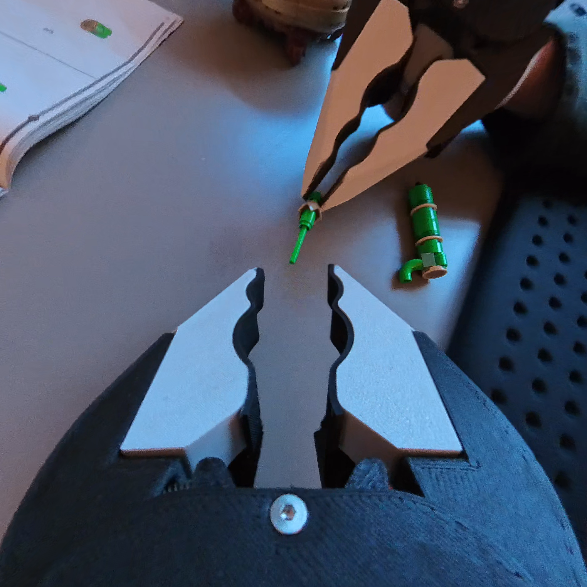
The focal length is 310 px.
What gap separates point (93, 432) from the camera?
6.7 cm

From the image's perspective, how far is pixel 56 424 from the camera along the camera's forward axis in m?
0.143

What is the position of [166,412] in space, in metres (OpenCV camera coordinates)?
(-0.029, 0.027, 0.071)

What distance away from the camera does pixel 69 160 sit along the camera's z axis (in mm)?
189

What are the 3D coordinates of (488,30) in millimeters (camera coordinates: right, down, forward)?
(93, -124, 148)

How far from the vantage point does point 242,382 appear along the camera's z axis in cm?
7.8

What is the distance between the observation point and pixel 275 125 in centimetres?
23.8

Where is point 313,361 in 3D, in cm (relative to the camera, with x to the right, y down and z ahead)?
(1.2, 4.0, 18.0)

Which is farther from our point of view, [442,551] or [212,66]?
[212,66]

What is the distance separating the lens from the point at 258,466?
155 millimetres

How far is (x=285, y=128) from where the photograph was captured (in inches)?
9.42

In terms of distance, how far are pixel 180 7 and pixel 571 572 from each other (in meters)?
0.372

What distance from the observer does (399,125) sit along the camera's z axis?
6.35 inches

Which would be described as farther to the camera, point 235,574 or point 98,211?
point 98,211

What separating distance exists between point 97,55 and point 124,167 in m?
0.095

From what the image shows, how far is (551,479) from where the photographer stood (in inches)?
6.47

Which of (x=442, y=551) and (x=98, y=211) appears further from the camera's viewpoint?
(x=98, y=211)

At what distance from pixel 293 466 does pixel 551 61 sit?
32.2 centimetres

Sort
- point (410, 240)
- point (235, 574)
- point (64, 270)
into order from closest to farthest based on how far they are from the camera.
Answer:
1. point (235, 574)
2. point (64, 270)
3. point (410, 240)

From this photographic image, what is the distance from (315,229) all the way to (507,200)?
16.9 centimetres

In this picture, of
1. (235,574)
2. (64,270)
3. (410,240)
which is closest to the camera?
(235,574)

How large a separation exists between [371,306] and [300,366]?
3.35 inches
